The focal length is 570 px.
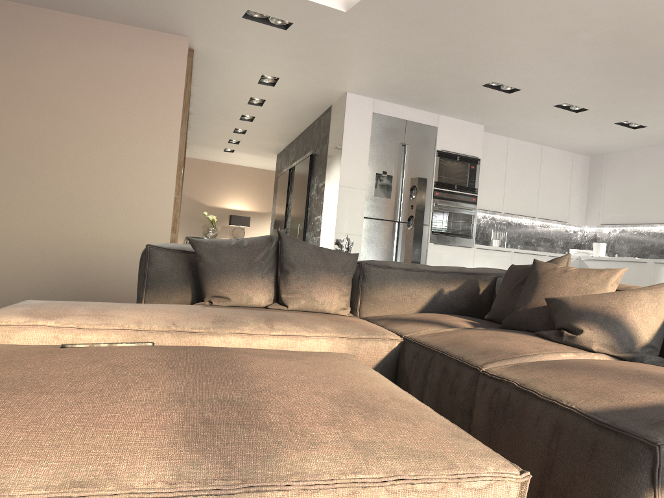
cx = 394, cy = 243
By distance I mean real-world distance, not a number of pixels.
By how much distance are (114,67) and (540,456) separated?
4782 mm

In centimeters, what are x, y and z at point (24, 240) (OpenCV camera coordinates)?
(-296, -2, 456)

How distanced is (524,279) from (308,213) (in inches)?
199

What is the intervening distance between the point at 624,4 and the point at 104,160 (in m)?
4.15

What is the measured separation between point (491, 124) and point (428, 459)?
6551 mm

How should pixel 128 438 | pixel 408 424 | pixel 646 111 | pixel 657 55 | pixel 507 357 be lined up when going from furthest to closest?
pixel 646 111, pixel 657 55, pixel 507 357, pixel 408 424, pixel 128 438

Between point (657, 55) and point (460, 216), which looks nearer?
point (657, 55)

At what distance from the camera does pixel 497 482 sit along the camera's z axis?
881mm

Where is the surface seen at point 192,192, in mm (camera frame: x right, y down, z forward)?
(-4185, -1046, 11832)

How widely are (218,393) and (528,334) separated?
4.78 ft

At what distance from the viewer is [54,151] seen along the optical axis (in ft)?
15.2

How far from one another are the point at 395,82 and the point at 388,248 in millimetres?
1839

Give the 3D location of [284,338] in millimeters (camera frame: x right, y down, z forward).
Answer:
(-425, 367, 2205)

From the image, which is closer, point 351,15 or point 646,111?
point 351,15

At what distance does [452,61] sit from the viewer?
5.04m

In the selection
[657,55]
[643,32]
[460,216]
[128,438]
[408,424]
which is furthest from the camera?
[460,216]

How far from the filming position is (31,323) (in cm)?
193

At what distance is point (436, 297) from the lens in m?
3.15

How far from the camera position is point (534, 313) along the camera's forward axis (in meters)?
2.43

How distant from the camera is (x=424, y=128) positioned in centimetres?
673

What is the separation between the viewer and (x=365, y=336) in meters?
2.32

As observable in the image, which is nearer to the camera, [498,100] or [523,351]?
[523,351]

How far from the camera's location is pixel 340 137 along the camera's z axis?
20.6ft
